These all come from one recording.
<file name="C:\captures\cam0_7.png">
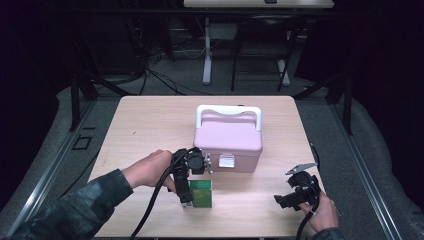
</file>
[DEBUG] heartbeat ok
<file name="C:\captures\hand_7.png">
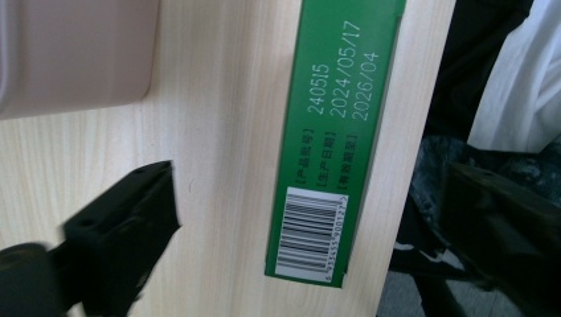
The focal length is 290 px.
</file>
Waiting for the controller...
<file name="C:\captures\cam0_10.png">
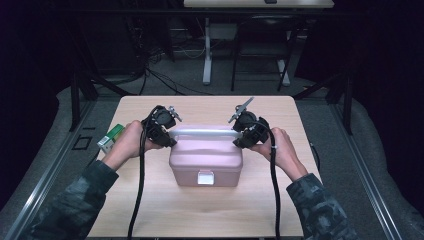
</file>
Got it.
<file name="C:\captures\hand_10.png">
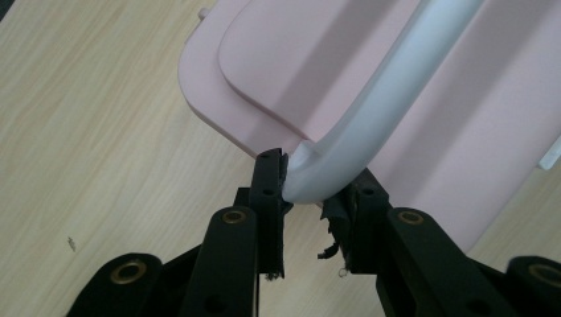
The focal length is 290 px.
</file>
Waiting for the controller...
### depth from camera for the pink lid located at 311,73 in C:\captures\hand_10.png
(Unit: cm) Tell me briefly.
12.8 cm from the camera.

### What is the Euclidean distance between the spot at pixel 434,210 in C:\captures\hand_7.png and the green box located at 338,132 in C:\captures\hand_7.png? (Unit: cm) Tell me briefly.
About 24.6 cm.

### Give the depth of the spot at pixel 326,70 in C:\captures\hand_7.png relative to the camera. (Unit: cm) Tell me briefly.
Estimated at 8.0 cm.

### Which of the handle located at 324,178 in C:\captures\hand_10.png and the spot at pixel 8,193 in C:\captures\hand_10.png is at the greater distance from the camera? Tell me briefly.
The farther one is the spot at pixel 8,193 in C:\captures\hand_10.png.

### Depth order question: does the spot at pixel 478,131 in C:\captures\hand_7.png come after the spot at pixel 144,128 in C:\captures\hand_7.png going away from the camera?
Yes.

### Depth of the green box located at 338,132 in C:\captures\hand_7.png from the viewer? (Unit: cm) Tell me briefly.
Around 8.3 cm.

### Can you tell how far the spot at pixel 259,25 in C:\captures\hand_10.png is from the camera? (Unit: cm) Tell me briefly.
I'd say 14.0 cm.

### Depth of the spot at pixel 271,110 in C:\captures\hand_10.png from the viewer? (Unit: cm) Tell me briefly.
That's 12.7 cm.

